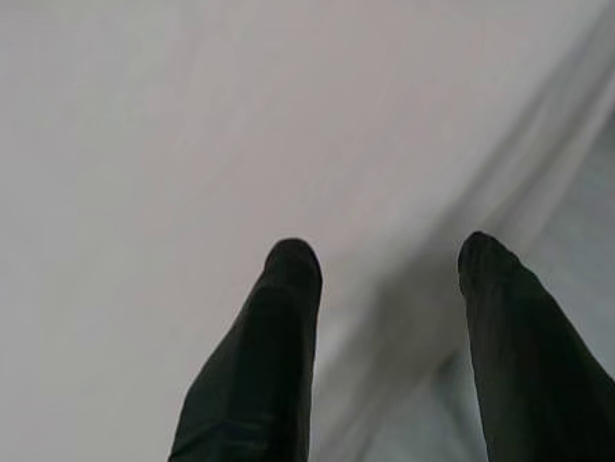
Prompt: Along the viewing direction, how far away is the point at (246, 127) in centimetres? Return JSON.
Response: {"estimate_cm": 31.1}

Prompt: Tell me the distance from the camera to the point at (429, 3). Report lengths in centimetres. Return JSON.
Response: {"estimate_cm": 29.7}

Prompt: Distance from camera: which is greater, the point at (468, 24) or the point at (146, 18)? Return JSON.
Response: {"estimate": "point at (146, 18)"}

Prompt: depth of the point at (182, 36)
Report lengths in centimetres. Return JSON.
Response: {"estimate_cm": 34.0}

